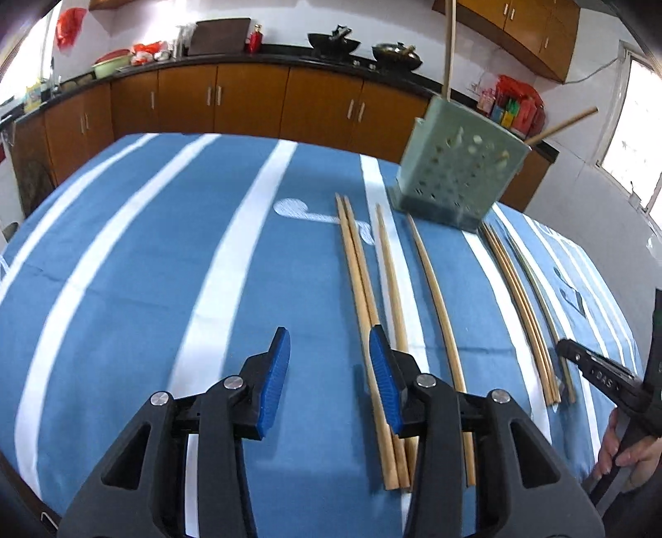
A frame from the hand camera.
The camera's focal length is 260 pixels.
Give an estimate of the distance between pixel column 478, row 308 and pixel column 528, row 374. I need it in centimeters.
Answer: About 8.3 cm.
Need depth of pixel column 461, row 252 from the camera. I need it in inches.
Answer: About 10.3 in.
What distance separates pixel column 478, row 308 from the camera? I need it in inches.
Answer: About 8.1 in.
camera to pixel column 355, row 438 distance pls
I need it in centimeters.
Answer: About 11.6 cm.
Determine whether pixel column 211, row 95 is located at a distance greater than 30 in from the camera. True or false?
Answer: True.
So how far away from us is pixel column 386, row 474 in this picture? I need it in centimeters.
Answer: About 9.9 cm.
